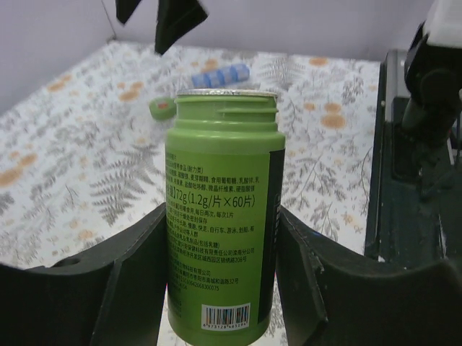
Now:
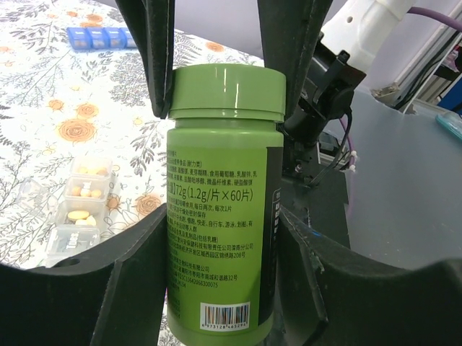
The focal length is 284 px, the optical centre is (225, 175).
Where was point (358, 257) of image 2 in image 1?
on the gripper
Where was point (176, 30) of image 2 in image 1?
[279, 55]
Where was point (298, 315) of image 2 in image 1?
on the gripper
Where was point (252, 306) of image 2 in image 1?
moved
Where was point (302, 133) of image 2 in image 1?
[424, 133]
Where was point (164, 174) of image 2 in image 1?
hidden
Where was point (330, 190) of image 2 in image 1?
out of view
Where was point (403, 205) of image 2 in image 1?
out of view
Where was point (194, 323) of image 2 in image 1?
moved
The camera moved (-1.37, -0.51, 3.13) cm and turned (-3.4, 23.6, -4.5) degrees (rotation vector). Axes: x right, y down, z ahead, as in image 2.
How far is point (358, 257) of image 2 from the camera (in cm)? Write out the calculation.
In image 1: it moves with the camera, so can't triangulate
Estimated depth ~ 8.0 cm
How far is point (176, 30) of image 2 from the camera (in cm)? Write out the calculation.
In image 1: (279, 55)
Lens distortion: small
Without the rotation = (279, 55) rotated by (3.4, -23.6, 4.5) degrees = (171, 34)
Shift in x = 171 - 176 = -5 px, too small to triangulate
Estimated depth ~ 60.1 cm
